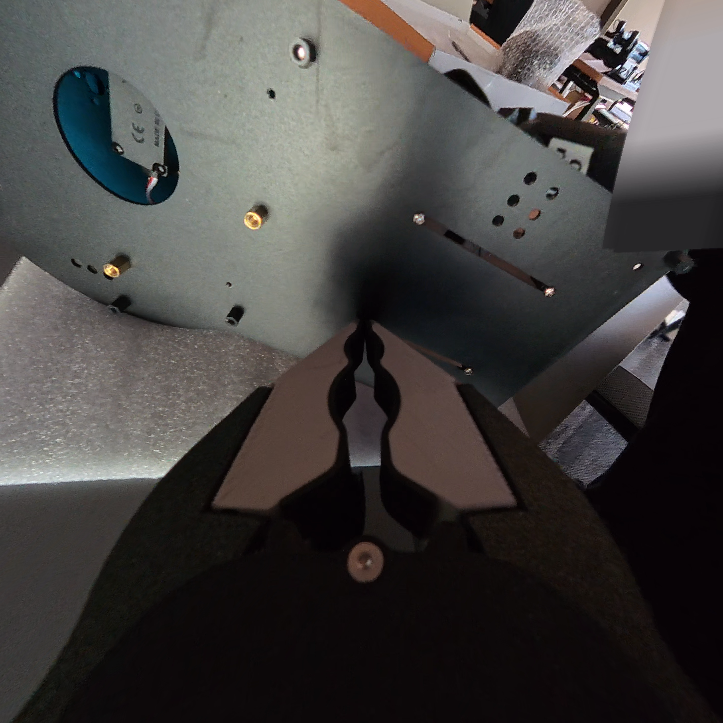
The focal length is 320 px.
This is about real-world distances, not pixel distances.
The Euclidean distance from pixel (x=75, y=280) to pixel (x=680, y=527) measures 38.6 centimeters.
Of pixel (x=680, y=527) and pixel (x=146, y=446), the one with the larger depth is pixel (x=680, y=527).
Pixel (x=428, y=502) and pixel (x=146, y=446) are 12.8 centimeters apart.
